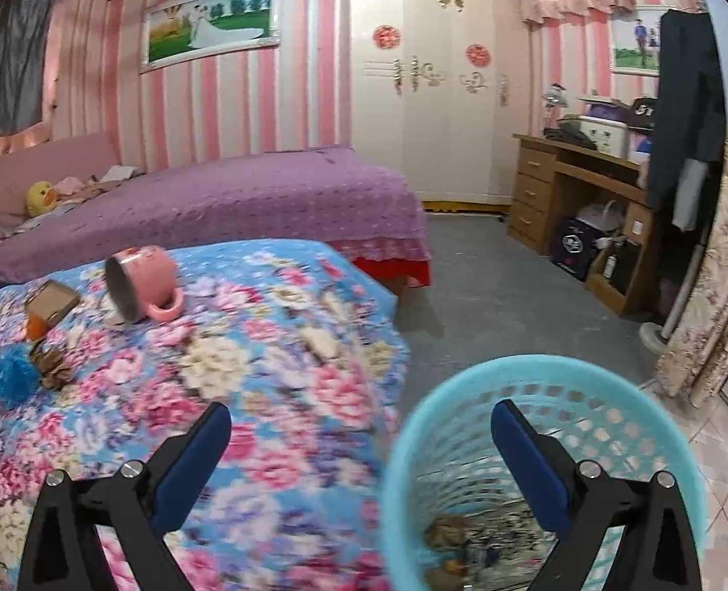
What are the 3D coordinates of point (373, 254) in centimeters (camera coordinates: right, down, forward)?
(2.9, -13.4, 103.0)

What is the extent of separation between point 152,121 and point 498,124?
3027mm

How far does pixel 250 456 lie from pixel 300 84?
115.05 inches

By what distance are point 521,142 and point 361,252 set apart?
157.3cm

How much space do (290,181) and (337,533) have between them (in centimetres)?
100.4

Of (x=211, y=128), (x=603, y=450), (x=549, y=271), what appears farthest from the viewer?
(x=211, y=128)

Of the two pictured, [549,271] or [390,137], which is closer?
[549,271]

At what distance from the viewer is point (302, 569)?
0.105 metres

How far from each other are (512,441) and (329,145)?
9.562 feet

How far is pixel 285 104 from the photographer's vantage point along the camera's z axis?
2.360 metres

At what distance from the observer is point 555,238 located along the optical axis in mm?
1665

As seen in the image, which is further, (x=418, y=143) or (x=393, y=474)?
(x=418, y=143)

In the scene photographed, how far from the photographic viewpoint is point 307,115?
245.1cm

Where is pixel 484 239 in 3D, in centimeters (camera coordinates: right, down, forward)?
(79.0, -37.6, 197.5)

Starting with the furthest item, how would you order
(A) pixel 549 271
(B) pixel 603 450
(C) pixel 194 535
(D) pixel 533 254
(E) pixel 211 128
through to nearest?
(E) pixel 211 128
(D) pixel 533 254
(A) pixel 549 271
(B) pixel 603 450
(C) pixel 194 535

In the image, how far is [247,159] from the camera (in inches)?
72.80

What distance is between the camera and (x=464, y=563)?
9.07 inches

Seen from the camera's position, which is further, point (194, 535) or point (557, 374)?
point (557, 374)

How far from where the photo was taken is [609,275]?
1278 mm

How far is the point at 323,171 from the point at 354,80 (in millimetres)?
1291

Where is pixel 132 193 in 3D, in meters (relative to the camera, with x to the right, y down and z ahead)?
(-1.118, -0.513, 1.191)

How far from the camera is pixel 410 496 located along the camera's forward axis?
0.464 ft

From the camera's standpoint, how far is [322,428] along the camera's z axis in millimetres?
181
